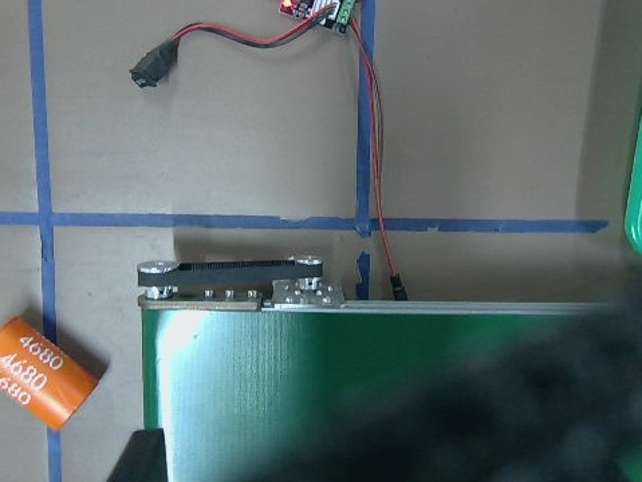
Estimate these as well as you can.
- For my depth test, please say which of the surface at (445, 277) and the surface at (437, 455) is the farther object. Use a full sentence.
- As for the surface at (445, 277) and the surface at (437, 455), the farther away is the surface at (445, 277).
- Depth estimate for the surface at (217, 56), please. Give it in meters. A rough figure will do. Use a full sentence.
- The scene depth at the surface at (217, 56) is 0.45 m.
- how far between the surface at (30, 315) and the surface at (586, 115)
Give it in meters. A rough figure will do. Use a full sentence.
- The segment joining the surface at (30, 315) and the surface at (586, 115) has a length of 0.45 m.
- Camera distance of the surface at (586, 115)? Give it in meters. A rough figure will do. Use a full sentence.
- From where the picture was taken, the surface at (586, 115) is about 0.46 m away.
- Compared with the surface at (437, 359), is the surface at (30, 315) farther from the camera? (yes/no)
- yes
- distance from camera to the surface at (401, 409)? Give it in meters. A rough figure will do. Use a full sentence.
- Judging by eye, the surface at (401, 409) is 0.25 m from the camera.
